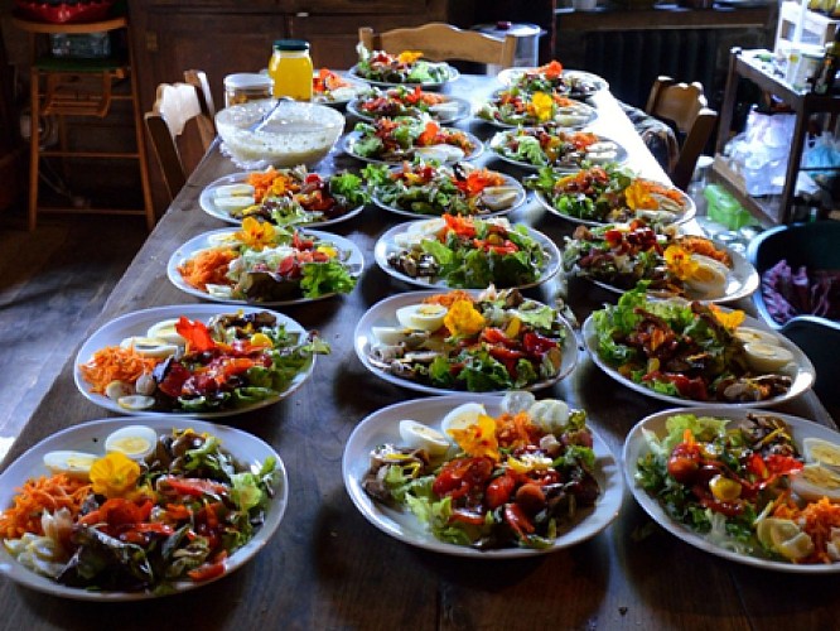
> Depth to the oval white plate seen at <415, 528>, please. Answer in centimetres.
149.8 cm
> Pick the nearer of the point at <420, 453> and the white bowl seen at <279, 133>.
the point at <420, 453>
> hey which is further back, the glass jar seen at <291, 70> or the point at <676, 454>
the glass jar seen at <291, 70>
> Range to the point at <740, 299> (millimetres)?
1959 mm
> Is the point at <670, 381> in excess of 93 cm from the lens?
yes
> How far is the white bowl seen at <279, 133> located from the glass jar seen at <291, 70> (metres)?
0.259 m
